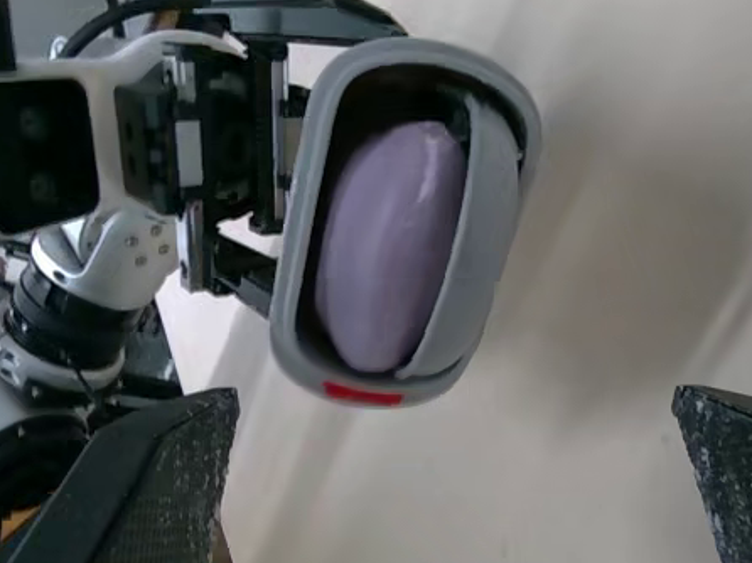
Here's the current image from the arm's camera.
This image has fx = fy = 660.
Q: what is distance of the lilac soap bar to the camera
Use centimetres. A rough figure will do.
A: About 12 centimeters.
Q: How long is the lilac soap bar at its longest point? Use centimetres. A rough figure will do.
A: About 5 centimeters.
